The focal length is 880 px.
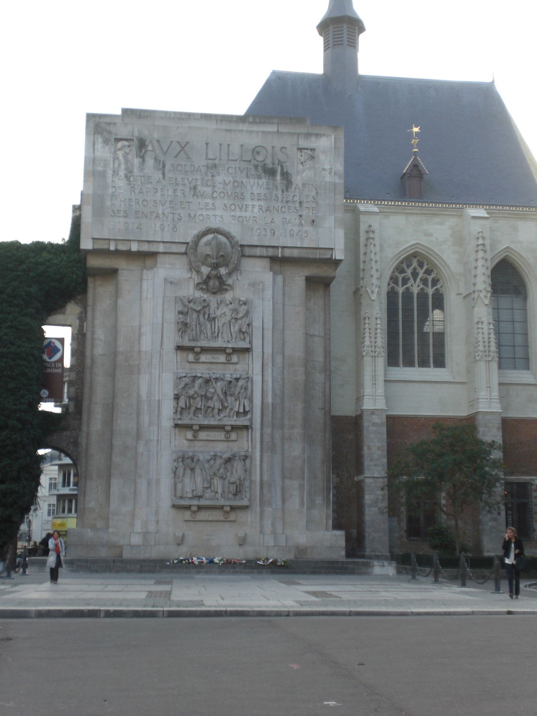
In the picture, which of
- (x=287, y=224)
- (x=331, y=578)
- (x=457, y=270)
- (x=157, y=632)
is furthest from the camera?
(x=457, y=270)

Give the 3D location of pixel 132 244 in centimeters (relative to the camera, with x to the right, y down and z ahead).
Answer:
(-463, -386, 3000)

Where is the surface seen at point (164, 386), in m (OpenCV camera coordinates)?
(-3.43, 0.94, 29.19)

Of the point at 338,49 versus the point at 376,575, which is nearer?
the point at 376,575

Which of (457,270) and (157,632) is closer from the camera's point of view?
(157,632)

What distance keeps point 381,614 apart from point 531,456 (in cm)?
2340

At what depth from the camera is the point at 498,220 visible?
38781 millimetres

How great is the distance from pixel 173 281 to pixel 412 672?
22206 millimetres

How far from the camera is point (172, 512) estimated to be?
28500mm

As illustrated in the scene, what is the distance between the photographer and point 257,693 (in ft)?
26.2

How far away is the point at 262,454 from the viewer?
29.1 meters

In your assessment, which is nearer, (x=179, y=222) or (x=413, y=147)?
(x=179, y=222)

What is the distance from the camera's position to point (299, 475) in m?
29.6

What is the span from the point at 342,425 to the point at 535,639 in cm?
2490

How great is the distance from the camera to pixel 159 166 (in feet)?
101

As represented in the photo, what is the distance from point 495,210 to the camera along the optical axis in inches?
1524

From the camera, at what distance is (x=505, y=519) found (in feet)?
116

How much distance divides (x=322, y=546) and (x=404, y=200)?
16.7 m

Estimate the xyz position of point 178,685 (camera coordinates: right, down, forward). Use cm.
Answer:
(-84, 308, 830)

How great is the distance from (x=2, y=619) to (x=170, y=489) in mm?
14401

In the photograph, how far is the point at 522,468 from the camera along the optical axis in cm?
3675

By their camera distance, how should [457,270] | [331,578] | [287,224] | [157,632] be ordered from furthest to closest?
[457,270], [287,224], [331,578], [157,632]

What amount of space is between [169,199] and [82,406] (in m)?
7.93
